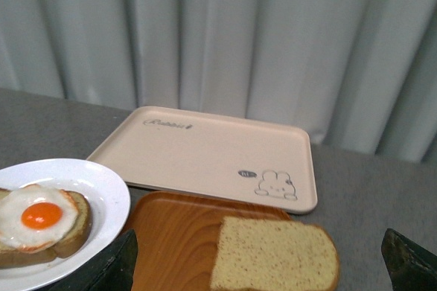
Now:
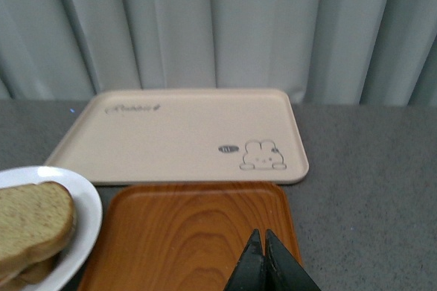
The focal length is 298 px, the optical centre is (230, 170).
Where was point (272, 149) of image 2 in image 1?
[286, 181]
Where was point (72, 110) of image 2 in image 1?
[115, 117]
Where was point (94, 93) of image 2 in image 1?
[137, 105]
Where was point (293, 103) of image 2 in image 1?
[313, 143]
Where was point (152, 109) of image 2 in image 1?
[185, 127]
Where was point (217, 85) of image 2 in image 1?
[246, 116]
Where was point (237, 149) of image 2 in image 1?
[254, 175]
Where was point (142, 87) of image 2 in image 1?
[179, 107]
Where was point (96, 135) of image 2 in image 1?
[132, 142]
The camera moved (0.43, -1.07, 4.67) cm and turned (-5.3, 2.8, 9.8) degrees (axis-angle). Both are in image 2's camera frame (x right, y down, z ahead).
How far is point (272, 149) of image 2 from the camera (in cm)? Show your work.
Match in image 1: (286, 181)
Lens distortion: small
Corrected for the turn = (286, 181) rotated by (5.3, -2.8, -9.8) degrees = (270, 145)
Disparity in y = 145 − 149 = -4 px, too small to triangulate
Estimated depth ≈ 46.6 cm
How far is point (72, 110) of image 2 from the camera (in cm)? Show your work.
Match in image 1: (115, 117)
Lens distortion: small
Corrected for the turn = (115, 117) rotated by (5.3, -2.8, -9.8) degrees = (86, 109)
Disparity in x = 86 − 72 = 14 px
Pixels from centre = 86 − 230 = -144 px
Depth = (focal length × move right − pixels from centre × move ahead) ÷ disparity = (298 × 0.43 − (-144) × 4.67) ÷ 14 = (128.14 − (-672.48)) ÷ 14 = 800.62 ÷ 14 = 57.2 cm
